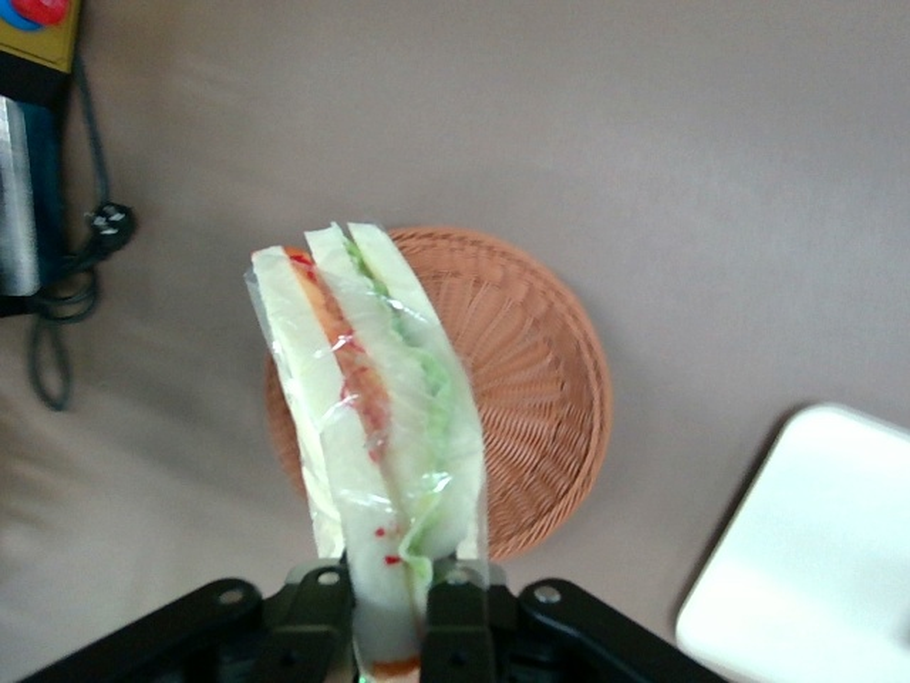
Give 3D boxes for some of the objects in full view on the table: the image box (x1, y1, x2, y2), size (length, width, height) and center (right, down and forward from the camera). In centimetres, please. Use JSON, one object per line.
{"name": "black power plug", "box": [85, 202, 136, 260], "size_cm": [5.2, 3.4, 2.5], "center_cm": [-31.8, -10.2, 51.4]}

